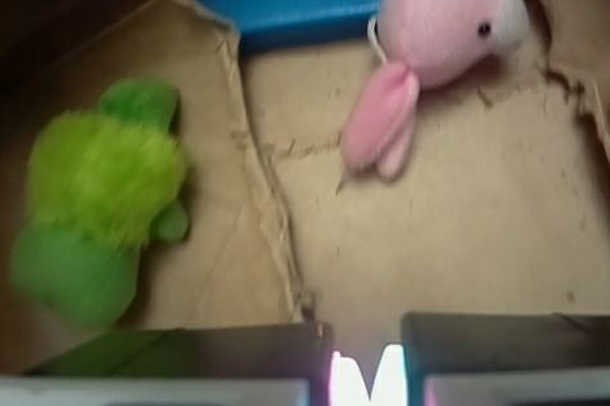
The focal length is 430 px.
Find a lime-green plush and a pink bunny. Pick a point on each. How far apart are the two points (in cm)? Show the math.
Lime-green plush: at (107, 169), depth: about 10.6 cm
Pink bunny: at (453, 11), depth: about 10.5 cm
Difference across the image: about 9.6 cm
Depth difference = 10.6 - 10.5 = 0.1 cm
Straight-line distance = sqrt(difference across the image^2 + depth difference^2) = sqrt(9.6^2 + 0.1^2) = 9.6 cm
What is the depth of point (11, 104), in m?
0.144
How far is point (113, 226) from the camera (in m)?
0.111
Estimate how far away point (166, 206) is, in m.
0.122
